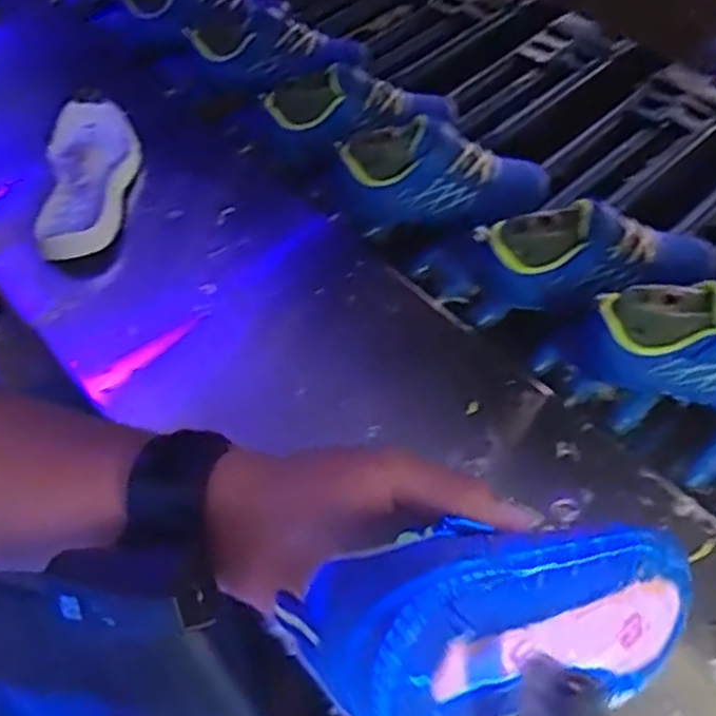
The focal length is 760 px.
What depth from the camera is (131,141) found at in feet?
2.370

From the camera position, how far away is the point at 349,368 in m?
0.562

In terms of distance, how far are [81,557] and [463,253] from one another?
42.0 centimetres

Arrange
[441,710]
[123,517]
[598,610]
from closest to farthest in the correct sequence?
[441,710], [598,610], [123,517]

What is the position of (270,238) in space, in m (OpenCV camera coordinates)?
(-0.075, -0.103, 0.650)

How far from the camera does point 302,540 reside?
326mm

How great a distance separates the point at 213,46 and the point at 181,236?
10.21 inches

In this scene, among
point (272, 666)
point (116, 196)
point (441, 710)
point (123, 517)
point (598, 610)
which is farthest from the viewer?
point (272, 666)

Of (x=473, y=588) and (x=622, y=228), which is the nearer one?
(x=473, y=588)

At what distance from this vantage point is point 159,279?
2.098 ft

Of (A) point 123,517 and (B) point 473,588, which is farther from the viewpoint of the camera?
(A) point 123,517

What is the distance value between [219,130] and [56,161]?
6.42 inches

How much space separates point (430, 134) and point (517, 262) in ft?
0.442

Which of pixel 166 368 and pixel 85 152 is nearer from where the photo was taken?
pixel 166 368

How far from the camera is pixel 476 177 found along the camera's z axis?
648mm

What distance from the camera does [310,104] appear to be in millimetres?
703

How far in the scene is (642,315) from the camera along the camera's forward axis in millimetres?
519

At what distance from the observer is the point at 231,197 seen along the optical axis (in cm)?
68.5

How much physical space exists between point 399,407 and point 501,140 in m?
0.341

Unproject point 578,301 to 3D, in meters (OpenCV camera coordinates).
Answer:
(0.175, -0.046, 0.595)

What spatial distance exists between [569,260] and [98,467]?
1.244 ft

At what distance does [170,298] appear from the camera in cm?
61.9

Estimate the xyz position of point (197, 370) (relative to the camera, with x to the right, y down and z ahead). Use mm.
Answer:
(-123, 9, 594)
